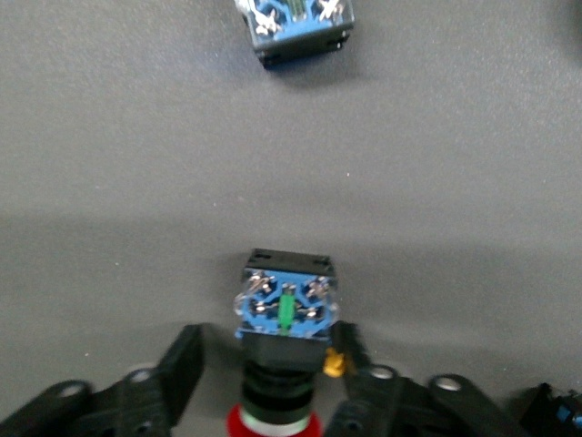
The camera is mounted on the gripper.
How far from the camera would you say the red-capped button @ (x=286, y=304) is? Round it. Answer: Approximately 12cm
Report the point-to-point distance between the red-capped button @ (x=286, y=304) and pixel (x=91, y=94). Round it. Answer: Approximately 11cm
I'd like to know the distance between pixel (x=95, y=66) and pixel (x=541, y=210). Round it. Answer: Approximately 19cm
